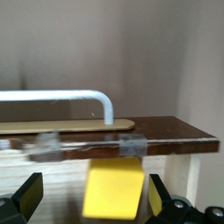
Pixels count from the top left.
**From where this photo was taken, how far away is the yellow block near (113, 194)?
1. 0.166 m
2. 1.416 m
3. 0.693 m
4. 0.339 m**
1

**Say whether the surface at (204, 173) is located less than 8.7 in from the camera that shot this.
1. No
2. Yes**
1

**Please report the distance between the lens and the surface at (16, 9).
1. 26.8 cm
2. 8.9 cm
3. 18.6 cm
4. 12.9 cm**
1

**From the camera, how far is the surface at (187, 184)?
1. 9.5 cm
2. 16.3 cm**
2

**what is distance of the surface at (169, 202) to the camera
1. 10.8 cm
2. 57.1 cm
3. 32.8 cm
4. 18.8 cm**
1

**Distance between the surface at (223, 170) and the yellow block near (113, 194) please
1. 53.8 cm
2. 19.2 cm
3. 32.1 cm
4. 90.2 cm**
3

